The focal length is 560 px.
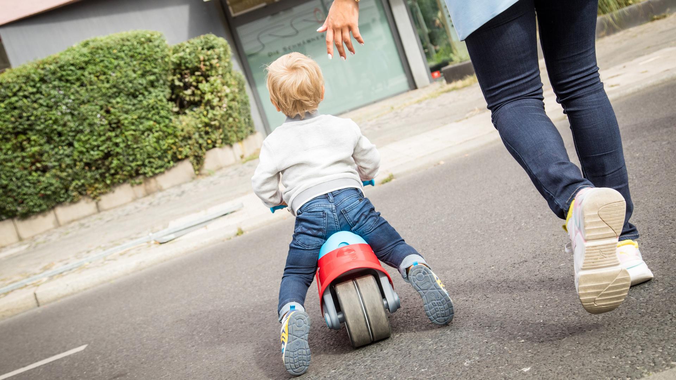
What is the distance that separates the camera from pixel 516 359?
1.92 m

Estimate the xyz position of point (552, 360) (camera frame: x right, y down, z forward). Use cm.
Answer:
(71, 56, 184)

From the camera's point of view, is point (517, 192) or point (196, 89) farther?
point (196, 89)

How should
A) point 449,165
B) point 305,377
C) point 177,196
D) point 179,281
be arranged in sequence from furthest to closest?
point 177,196 → point 449,165 → point 179,281 → point 305,377

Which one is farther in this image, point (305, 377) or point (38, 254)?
point (38, 254)

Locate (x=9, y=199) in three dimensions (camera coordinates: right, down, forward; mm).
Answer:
(-5204, 148, 8828)

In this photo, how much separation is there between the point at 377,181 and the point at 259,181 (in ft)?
12.3

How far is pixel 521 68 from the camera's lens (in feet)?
6.46

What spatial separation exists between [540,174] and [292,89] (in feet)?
3.96

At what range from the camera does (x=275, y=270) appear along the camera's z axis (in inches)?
169

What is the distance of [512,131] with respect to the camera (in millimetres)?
1986

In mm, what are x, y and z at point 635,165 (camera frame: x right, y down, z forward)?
(2160, -178, 4051)

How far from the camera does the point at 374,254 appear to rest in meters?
2.60

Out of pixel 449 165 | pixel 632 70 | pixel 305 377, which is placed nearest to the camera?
pixel 305 377

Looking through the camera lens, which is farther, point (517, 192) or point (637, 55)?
point (637, 55)

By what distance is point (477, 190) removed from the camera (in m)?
4.71

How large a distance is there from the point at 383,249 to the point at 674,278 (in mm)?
1192

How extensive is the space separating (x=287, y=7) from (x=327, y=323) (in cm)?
1126

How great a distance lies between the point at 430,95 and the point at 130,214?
19.4 ft

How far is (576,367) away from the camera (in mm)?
1762

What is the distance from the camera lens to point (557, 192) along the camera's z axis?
6.15 ft

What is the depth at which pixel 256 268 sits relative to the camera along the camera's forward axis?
4.48 meters

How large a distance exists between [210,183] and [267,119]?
178 inches
